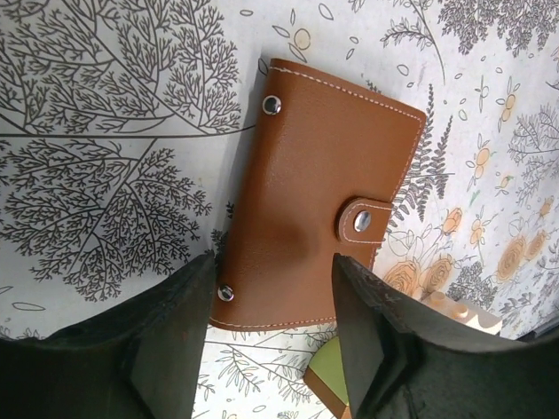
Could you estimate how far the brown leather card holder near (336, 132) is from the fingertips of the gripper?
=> ~56 mm.
